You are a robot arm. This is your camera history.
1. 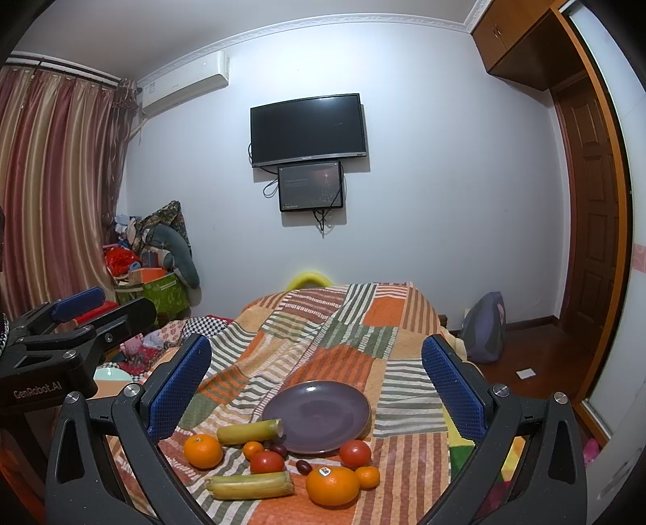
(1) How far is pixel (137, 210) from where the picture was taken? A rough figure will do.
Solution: 1.7 m
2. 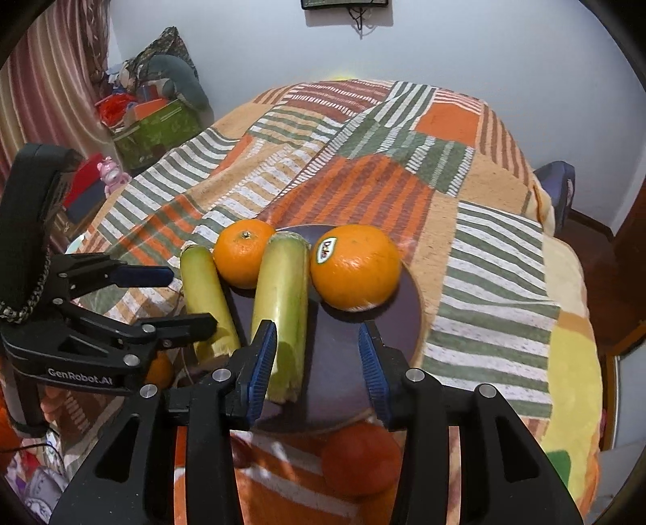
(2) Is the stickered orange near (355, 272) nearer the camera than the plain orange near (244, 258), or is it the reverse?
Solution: The stickered orange
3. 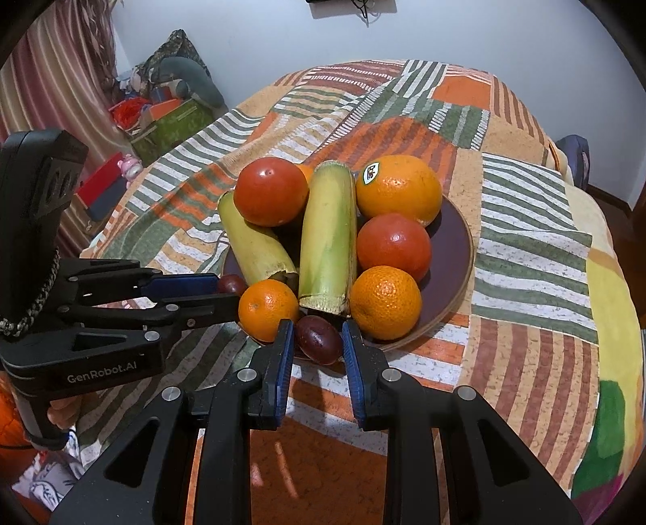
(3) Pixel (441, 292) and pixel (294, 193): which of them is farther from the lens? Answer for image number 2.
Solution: Pixel (294, 193)
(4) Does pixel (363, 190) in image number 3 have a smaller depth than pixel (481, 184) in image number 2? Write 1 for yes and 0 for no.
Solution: 1
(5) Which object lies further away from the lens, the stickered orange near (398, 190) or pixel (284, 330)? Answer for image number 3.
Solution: The stickered orange near (398, 190)
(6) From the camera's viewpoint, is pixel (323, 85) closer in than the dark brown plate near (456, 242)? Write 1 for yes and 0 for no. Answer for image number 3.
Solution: 0
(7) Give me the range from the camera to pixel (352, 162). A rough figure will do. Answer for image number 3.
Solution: 0.3 m
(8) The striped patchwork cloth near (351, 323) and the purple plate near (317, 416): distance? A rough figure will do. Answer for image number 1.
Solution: 0.4 m
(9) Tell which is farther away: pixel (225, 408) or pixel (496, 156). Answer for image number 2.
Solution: Pixel (496, 156)
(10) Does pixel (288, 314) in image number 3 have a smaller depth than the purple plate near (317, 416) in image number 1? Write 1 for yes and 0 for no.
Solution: 1
